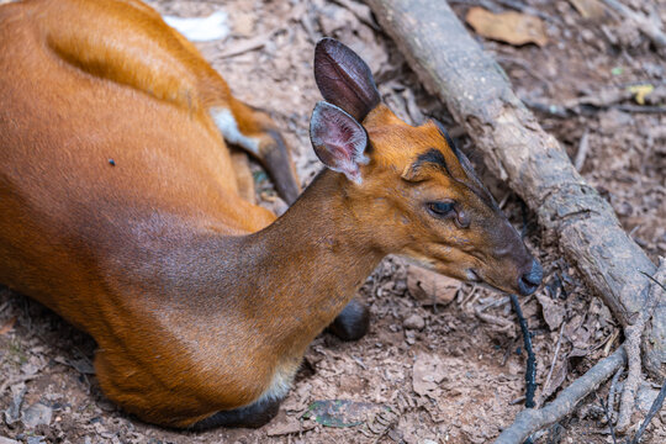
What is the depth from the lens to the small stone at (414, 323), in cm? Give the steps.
Edges: (402, 323), (425, 323)
True span parallel to the image plane ≈ 13.3 cm
Span in pixels = 425 - 402 = 23 px
Focal length ≈ 780 px
Distance = focal length × true span / span in pixels = 780 × 13.3 / 23 = 451.0 cm
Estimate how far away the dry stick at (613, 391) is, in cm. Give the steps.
Edges: (620, 366), (608, 424)
True span parallel to the image plane ≈ 28.0 cm
Span in pixels = √((620 - 608)² + (424 - 366)²) = 59 px
Distance = focal length × true span / span in pixels = 780 × 28.0 / 59 = 370.2 cm
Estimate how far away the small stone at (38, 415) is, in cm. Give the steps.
Edges: (21, 416), (52, 416)
True span parallel to the image plane ≈ 16.2 cm
Span in pixels = 52 - 21 = 31 px
Distance = focal length × true span / span in pixels = 780 × 16.2 / 31 = 407.6 cm
